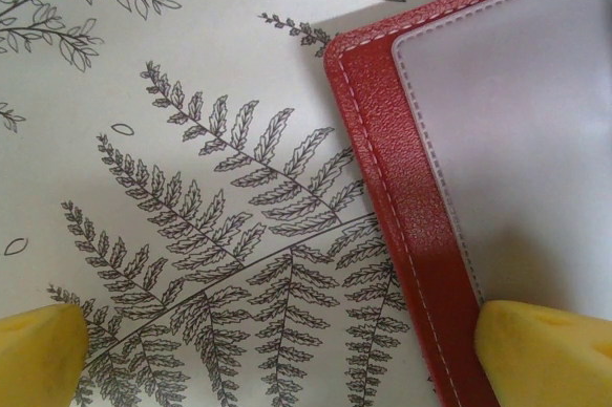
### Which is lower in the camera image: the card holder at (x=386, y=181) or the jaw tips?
the jaw tips

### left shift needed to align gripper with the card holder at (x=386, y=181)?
no

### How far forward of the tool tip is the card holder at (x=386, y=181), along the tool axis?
0.9 cm

